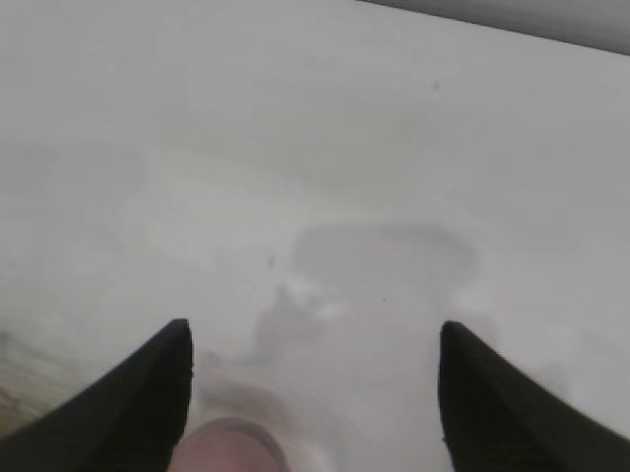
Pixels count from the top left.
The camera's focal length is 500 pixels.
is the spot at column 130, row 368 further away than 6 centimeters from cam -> yes
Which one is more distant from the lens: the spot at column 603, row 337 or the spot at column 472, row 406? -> the spot at column 603, row 337
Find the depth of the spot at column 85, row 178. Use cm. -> 25.5 centimeters
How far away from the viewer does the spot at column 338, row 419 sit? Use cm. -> 21.9 centimeters
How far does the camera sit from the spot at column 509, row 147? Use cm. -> 22.9 centimeters
